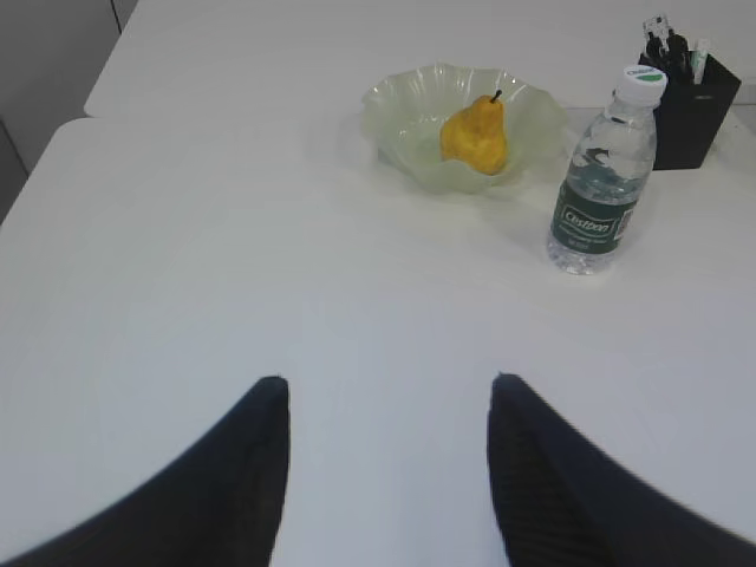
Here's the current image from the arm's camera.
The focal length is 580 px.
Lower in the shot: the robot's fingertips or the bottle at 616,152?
In the shot, the robot's fingertips appear lower than the bottle at 616,152.
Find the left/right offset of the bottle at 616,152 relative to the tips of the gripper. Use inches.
Probably 6.8in right.
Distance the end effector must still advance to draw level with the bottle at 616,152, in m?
0.340m along the approach axis.
